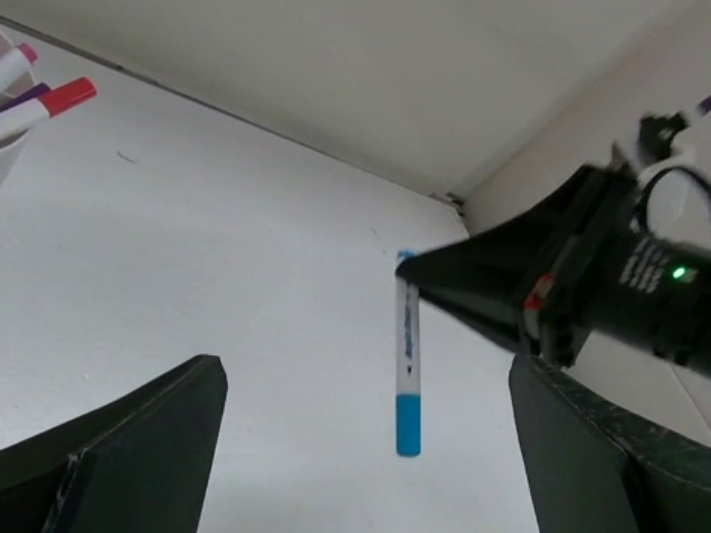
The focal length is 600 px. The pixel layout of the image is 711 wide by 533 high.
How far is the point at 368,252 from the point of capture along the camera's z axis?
2.320 feet

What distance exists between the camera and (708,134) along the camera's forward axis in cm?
78.7

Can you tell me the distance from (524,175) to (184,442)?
938mm

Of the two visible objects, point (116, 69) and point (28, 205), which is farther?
point (116, 69)

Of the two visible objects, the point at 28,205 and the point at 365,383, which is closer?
the point at 28,205

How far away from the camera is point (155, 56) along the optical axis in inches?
25.03

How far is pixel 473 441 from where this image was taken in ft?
2.02

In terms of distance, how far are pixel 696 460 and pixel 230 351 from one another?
0.42 metres

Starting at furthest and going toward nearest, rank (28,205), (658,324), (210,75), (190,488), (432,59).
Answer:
(432,59)
(210,75)
(28,205)
(658,324)
(190,488)

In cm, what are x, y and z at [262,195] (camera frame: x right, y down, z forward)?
(-9.7, -7.4, 63.2)

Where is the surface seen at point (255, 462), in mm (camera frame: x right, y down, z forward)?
(-71, 139, 419)

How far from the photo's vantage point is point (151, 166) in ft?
1.77

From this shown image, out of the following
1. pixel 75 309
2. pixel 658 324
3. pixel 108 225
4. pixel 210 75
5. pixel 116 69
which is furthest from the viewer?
pixel 210 75

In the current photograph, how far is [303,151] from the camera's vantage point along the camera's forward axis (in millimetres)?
752

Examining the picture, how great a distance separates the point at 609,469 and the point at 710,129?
86.2 cm

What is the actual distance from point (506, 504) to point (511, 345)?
341mm

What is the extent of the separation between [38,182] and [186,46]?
259 millimetres

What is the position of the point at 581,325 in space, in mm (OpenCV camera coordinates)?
(117, 31, 300)

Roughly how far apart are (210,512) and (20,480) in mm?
330

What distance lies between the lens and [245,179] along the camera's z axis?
62.6cm

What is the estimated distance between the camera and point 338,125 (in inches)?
31.52

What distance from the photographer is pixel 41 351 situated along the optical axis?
367mm

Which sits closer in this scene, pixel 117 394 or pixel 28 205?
pixel 117 394
